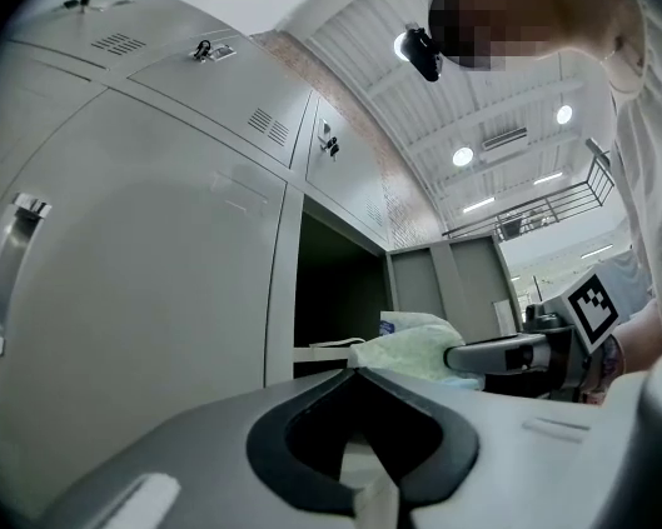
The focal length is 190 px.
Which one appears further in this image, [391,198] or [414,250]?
[391,198]

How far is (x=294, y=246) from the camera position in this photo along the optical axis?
0.227 metres

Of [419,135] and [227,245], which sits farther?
[419,135]

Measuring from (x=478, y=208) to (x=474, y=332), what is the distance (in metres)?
6.337

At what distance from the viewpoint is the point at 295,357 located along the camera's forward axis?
217mm

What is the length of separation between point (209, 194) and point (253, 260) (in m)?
0.079

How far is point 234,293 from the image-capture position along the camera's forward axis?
156mm

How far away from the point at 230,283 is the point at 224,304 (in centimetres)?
2.0

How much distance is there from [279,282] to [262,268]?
0.91 inches

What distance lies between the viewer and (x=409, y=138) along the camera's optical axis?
3907 mm

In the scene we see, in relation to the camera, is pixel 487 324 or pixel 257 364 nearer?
pixel 257 364

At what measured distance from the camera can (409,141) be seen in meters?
3.991

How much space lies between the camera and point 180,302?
0.122m

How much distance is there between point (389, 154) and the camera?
2.933 metres

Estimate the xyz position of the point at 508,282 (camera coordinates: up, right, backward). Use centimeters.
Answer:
(-2.9, 35.6, -28.5)

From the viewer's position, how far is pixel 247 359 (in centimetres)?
14.2

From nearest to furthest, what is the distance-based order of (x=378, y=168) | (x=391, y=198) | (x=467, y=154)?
(x=378, y=168), (x=391, y=198), (x=467, y=154)

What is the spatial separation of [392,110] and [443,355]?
15.891ft

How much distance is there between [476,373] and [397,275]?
0.284 meters

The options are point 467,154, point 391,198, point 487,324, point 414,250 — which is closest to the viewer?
point 487,324

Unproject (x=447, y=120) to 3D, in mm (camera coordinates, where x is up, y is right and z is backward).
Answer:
(3440, 2578, -3365)

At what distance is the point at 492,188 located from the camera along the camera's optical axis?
14.413 ft

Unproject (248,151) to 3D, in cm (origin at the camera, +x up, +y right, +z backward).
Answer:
(14.4, -10.7, -21.9)
